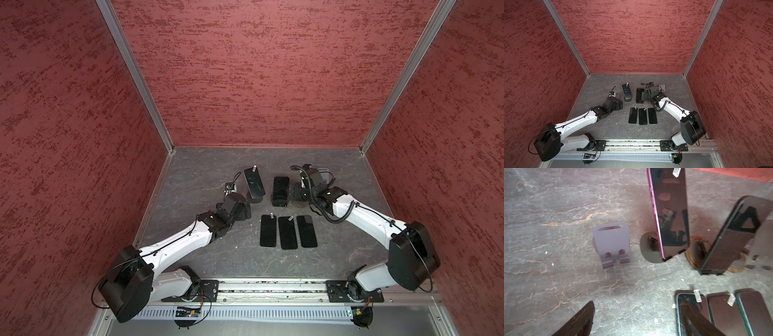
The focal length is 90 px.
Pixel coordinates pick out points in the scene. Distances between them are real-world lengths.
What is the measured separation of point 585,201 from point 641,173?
213mm

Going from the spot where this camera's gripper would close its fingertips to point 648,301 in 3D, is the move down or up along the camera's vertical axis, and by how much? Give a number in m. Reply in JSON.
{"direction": "down", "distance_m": 0.048}

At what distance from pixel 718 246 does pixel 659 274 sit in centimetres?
12.6

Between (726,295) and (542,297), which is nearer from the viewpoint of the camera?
(542,297)

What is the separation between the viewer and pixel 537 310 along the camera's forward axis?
16.4 cm

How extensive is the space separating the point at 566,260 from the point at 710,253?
293 millimetres

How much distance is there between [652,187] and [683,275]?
19.2 cm

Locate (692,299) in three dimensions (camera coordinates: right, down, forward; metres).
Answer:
(0.120, 0.098, 0.206)

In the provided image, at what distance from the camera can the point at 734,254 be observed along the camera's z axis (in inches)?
7.77

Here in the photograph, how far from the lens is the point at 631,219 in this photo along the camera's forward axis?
0.852ft

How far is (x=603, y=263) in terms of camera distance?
0.632ft

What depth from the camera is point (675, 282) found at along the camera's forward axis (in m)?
0.222

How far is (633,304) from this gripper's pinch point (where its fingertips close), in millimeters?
111

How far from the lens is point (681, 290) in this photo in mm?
219

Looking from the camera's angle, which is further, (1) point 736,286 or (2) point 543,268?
(1) point 736,286

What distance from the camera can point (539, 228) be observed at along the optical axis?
21.0cm

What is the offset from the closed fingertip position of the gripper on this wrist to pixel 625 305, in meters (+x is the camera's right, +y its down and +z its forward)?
(-0.024, 0.051, 0.095)

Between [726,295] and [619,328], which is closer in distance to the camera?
[619,328]

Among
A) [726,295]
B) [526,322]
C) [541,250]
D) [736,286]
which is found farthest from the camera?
[736,286]

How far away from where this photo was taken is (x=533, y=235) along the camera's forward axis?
0.203 m

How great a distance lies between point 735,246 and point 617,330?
0.272 meters

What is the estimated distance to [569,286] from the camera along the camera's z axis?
0.184m

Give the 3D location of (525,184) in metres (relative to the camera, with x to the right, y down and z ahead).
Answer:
(-0.285, -0.160, 0.240)

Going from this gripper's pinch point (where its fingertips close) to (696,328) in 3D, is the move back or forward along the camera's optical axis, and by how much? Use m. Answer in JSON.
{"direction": "back", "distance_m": 0.024}

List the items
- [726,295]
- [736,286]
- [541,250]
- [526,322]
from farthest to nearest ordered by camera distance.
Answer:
[736,286] > [726,295] > [541,250] > [526,322]

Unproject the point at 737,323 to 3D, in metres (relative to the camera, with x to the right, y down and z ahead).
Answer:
(0.218, 0.149, 0.207)

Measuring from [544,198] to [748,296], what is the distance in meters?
0.555
